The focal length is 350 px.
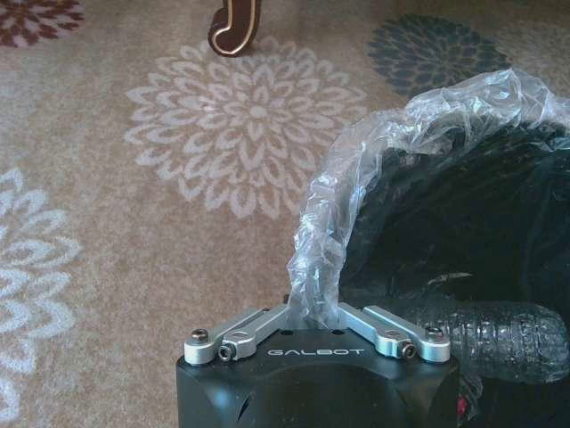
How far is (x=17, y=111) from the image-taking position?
22.21 inches

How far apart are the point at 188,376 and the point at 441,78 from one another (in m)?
0.843

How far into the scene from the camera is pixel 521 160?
8.03 inches

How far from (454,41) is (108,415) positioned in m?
1.014

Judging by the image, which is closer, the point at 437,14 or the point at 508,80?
the point at 508,80

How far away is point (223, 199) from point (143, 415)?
0.304m

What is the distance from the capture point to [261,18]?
78.3 centimetres

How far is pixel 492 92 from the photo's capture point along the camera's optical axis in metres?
0.184

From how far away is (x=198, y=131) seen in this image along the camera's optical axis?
1.976 feet

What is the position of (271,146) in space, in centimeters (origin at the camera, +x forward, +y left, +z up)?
(61.2, 2.7, 12.6)

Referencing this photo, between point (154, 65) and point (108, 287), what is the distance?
0.432 meters

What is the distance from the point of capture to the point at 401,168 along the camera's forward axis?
0.182 metres

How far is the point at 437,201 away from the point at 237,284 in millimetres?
328

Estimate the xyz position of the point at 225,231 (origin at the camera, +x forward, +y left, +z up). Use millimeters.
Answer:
(522, 91, -18)

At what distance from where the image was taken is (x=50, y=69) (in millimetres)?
617

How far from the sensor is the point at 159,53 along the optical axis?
678mm

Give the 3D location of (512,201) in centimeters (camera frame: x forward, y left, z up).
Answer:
(22.3, -14.5, 1.1)

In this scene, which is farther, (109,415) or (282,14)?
(282,14)

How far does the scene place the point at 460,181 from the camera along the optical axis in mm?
212

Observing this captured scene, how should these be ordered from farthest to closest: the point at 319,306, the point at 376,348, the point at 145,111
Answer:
1. the point at 145,111
2. the point at 319,306
3. the point at 376,348

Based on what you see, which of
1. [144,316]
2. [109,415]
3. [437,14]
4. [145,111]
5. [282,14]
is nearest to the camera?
[109,415]

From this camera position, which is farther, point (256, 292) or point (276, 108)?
point (276, 108)

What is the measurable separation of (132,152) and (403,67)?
599 millimetres
